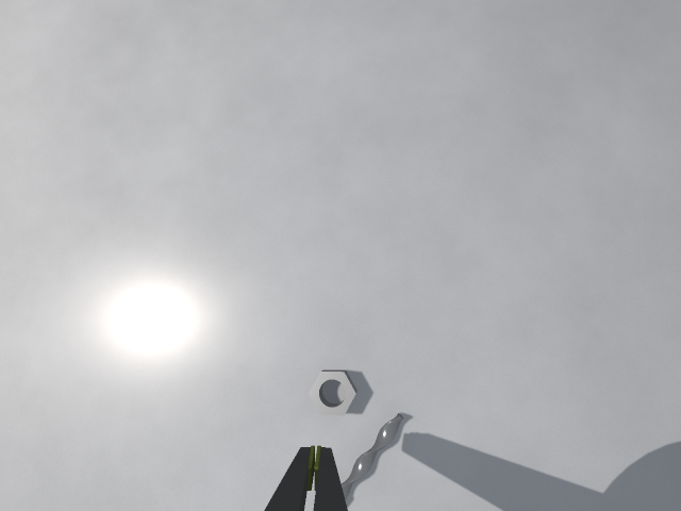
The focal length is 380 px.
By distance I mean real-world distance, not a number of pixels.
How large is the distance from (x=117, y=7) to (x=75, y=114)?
0.08 meters

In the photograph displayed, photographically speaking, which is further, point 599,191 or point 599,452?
point 599,191

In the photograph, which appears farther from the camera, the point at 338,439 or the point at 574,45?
the point at 574,45

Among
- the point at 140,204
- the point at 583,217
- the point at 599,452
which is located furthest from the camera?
the point at 140,204

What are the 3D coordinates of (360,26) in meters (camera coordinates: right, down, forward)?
(0.012, -0.137, 0.228)

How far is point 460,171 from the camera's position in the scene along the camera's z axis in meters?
0.20

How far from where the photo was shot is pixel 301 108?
0.723ft

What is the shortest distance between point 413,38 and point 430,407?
7.98 inches

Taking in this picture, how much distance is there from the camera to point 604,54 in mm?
208

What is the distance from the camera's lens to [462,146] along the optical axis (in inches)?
8.10

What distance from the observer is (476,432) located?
177 mm

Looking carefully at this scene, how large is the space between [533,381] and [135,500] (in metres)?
0.20

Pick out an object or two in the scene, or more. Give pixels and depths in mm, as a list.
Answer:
- nut (322, 401): 178 mm

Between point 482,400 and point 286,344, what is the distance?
0.10 meters

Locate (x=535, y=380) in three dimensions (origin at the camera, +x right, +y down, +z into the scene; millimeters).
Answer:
(92, 59, 179)

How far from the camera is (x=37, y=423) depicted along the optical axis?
0.20 meters

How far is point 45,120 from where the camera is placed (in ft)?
0.78

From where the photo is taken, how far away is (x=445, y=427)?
17.8 cm
